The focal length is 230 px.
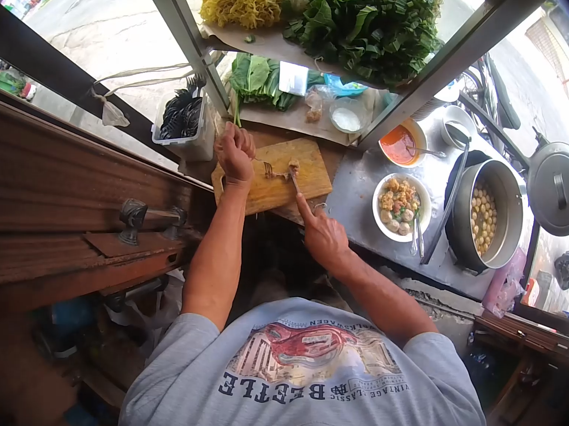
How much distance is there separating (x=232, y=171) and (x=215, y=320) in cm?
25.8

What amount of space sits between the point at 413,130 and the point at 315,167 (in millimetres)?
296

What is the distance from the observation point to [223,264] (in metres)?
0.369

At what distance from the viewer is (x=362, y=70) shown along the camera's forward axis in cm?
26.2

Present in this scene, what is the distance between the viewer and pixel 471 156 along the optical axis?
0.489m

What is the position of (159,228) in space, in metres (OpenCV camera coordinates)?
(-0.237, 0.030, 0.387)

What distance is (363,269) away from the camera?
39.3 centimetres

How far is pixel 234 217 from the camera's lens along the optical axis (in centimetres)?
39.7

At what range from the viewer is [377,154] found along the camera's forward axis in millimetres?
578

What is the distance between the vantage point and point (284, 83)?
0.492 meters

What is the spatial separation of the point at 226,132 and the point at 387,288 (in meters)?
0.390

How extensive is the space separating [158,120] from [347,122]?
43.5cm

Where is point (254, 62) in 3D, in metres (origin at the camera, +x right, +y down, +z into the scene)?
(-0.073, -0.373, 0.473)

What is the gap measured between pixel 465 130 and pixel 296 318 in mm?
677

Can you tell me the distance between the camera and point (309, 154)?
1.804ft

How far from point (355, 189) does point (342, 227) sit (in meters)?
0.151

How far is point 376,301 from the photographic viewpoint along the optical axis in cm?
35.8

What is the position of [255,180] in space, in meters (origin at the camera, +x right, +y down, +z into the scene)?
(-0.070, -0.078, 0.540)
